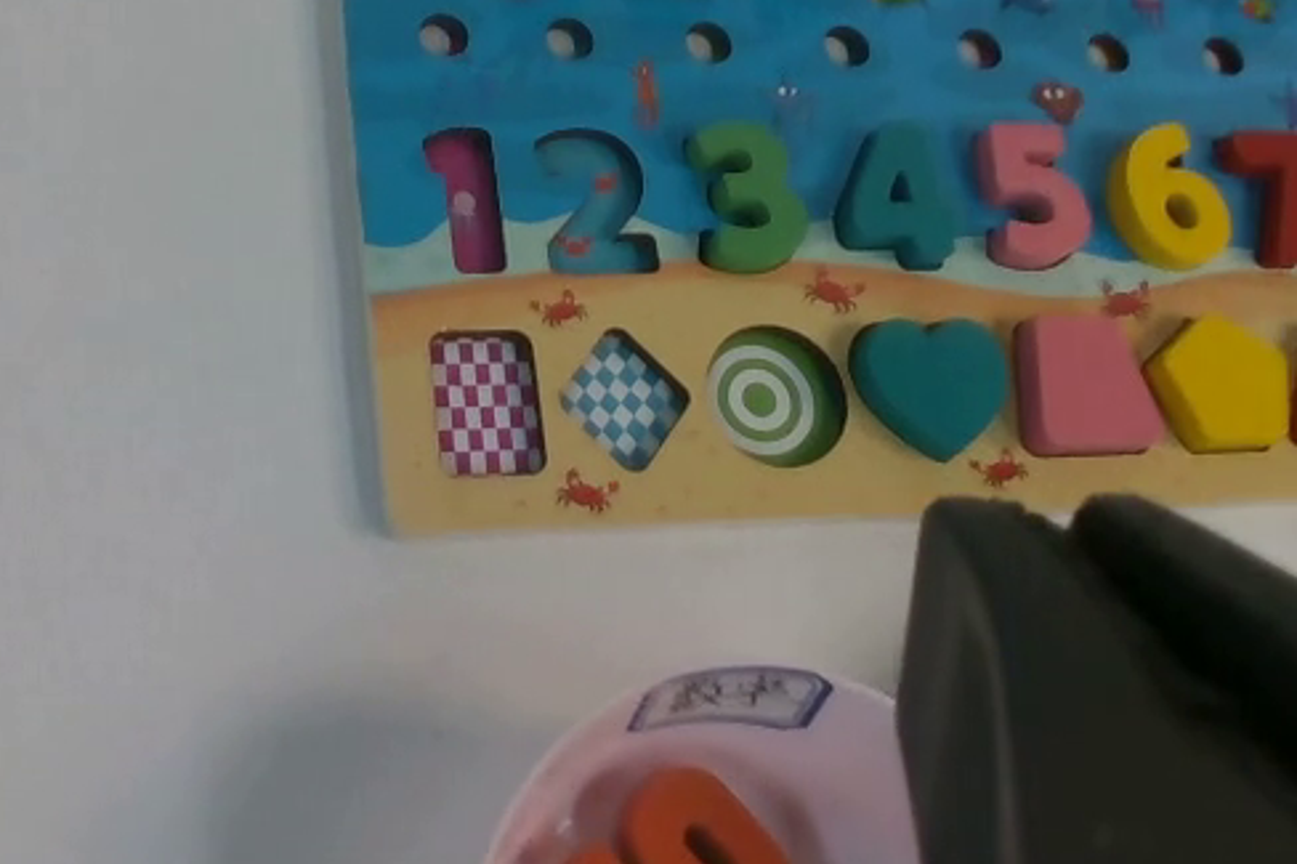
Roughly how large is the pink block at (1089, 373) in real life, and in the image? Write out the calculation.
Real size ≈ 3.5 cm
Endpoints: (1087, 318), (1093, 453)
Size in the image = √((1093 − 1087)² + (453 − 318)²) = 135 px
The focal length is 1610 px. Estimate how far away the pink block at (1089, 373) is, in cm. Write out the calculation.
Depth = focal length × real size / size in the image = 1610 × 3.5 / 135 = 41.7 cm
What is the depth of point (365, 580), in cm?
34.6
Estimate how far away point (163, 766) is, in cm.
32.2
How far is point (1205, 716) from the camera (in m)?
0.081
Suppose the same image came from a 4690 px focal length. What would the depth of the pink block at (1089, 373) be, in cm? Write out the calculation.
Depth = focal length × real size / size in the image = 4690 × 3.5 / 135 = 121.6 cm
